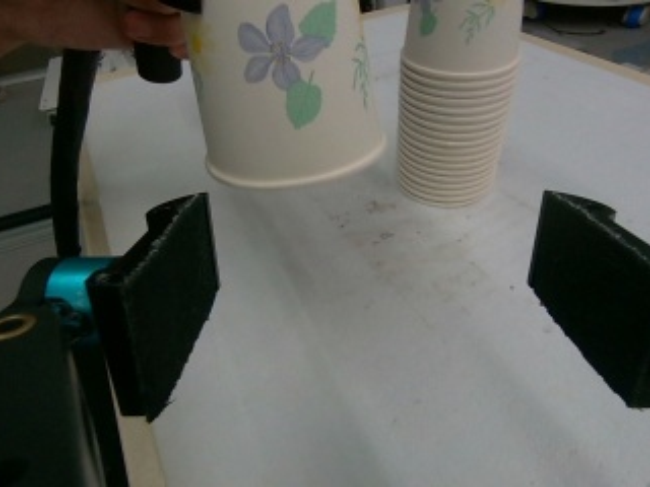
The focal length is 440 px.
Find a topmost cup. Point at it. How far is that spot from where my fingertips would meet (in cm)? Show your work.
Where the fingertips would meet: pixel (373, 268), depth: about 11.2 cm
Topmost cup: pixel (464, 33), depth: about 23.6 cm
Forward = object depth - fingertip depth = 23.6 - 11.2 = 12.4 cm
Right of the fingertips: about 5.8 cm
Down from the fingertips: about -11.9 cm
Straight-line distance = sqrt(forward^2 + right^2 + down^2) = sqrt(12.4^2 + 5.8^2 + (-11.9)^2) = 18.1 cm
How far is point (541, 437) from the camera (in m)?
0.189
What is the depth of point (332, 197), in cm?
32.4
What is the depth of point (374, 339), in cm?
23.1
